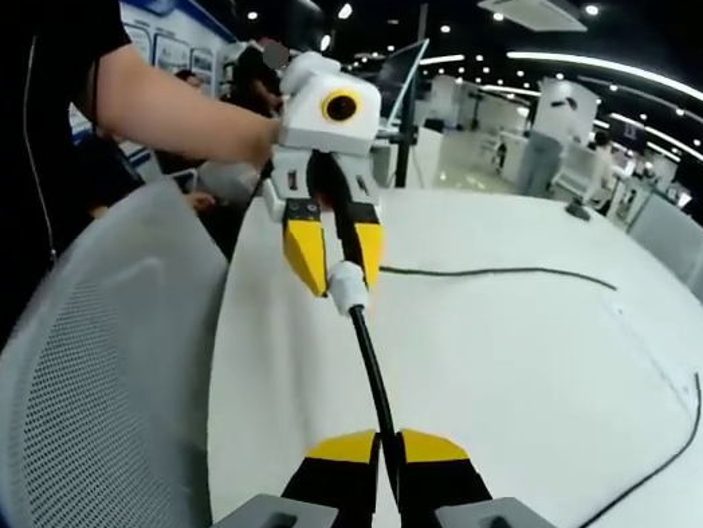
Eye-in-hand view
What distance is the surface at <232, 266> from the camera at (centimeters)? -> 39 cm
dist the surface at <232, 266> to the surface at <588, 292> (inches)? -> 23 in
